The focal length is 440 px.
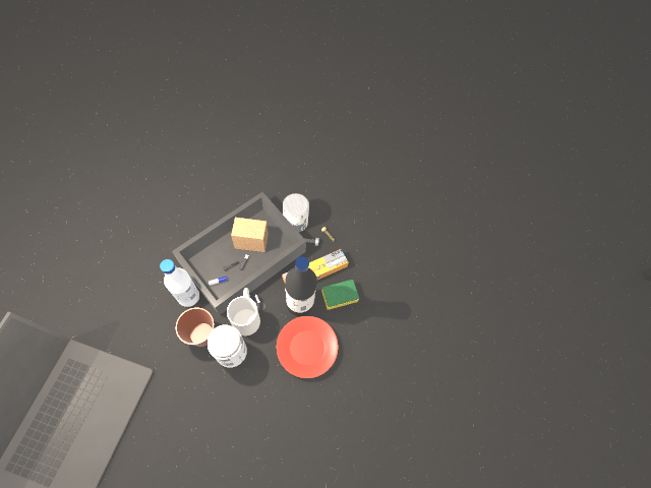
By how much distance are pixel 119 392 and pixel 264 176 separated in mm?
722

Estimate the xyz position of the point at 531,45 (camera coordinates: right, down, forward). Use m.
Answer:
(0.795, -0.767, 1.709)

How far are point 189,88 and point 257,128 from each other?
285 millimetres

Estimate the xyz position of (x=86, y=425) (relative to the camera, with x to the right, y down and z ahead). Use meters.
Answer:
(-0.568, 0.432, 1.053)

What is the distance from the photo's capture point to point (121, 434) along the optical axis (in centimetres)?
105.1

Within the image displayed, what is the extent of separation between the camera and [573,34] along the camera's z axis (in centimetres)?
175.1

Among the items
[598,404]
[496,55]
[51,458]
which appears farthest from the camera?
[496,55]

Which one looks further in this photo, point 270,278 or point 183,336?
point 270,278

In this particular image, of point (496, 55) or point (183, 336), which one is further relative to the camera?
point (496, 55)

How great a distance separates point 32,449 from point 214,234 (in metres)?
0.660

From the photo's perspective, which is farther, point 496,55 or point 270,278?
point 496,55

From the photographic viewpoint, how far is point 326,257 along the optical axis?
4.094 ft

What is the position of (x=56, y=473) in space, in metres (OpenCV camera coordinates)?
(-0.613, 0.523, 1.009)

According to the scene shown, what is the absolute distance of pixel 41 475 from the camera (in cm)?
100.5

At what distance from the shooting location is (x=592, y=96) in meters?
1.622

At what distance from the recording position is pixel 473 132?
4.965 ft

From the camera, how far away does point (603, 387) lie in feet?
3.898

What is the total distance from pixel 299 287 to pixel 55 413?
0.662 meters

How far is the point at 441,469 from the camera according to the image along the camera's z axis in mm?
1079

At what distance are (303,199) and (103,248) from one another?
0.583m

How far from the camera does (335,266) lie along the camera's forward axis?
48.76 inches

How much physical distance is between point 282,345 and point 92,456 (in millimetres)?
504

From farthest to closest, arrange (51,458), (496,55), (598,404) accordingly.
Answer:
(496,55) → (598,404) → (51,458)
